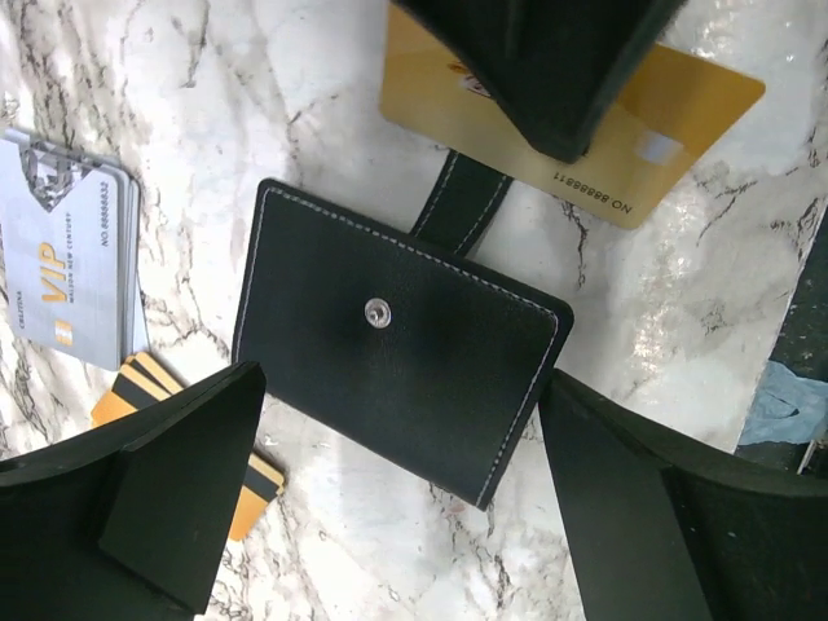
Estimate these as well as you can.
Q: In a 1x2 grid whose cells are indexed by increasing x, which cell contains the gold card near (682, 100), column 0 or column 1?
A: Column 1.
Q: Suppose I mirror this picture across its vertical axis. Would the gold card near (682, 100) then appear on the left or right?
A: Left.
